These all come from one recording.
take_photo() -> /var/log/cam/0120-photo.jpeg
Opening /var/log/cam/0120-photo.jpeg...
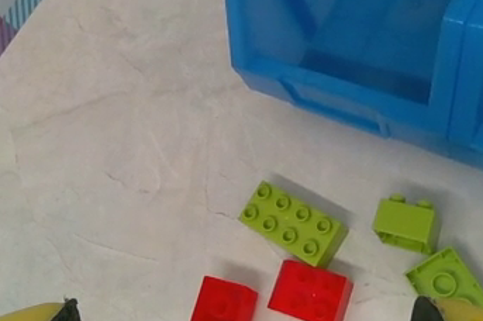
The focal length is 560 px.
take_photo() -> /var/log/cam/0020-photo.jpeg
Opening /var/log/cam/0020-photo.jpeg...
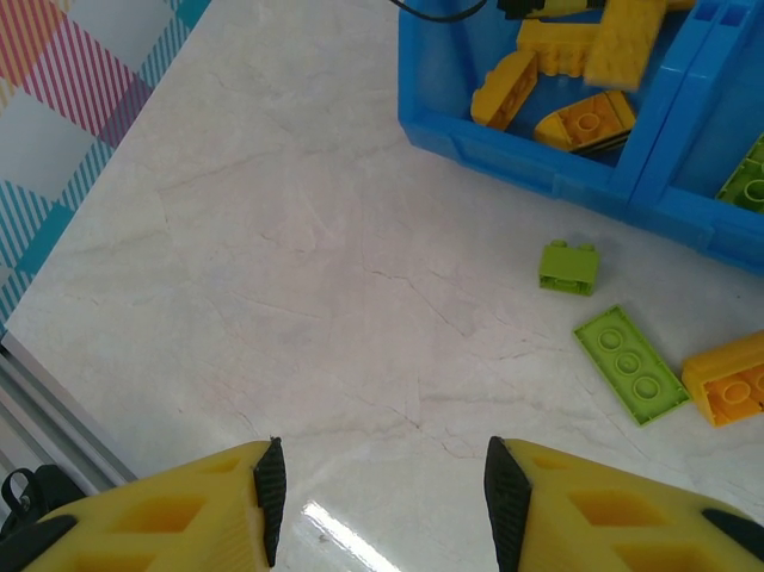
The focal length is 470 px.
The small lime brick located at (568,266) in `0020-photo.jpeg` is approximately 3.1 cm in width.
